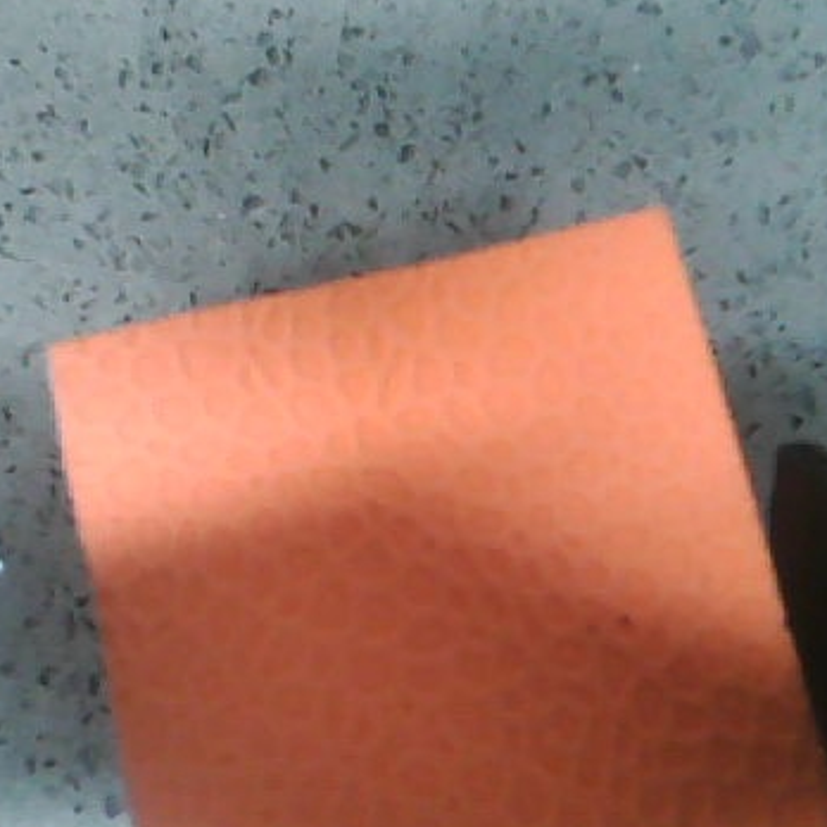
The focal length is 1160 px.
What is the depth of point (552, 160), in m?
0.173
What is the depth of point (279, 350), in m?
0.105
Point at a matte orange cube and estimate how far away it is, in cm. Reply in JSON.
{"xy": [419, 524], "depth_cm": 10.2}
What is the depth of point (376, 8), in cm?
17.9
